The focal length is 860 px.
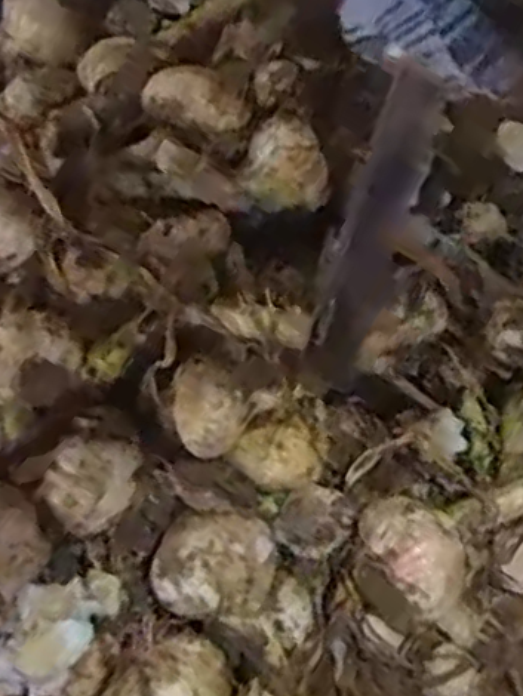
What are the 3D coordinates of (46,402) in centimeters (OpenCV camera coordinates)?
(-9.8, 2.4, 39.9)

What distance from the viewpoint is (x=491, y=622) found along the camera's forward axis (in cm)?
43.4

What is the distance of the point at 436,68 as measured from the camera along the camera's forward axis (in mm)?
303

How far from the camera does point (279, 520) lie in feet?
1.377

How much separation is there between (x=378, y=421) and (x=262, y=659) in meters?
0.133

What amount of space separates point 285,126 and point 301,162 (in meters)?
0.021

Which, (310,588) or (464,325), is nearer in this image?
(310,588)

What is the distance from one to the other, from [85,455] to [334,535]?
0.125 metres

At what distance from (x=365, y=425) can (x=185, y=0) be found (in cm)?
28.2

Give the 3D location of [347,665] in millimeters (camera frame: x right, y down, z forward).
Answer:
(44, 160, 438)

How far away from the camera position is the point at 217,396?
384mm

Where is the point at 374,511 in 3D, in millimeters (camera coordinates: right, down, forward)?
(54, 78, 410)

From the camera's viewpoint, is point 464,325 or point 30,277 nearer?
point 30,277

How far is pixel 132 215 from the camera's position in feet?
1.322

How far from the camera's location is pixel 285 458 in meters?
0.407

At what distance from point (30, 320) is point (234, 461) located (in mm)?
114

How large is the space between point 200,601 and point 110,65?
0.286m

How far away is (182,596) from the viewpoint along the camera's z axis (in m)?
0.376

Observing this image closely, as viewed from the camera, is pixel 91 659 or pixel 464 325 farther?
pixel 464 325

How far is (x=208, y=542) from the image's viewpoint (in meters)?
0.375

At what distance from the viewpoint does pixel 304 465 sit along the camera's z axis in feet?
1.350
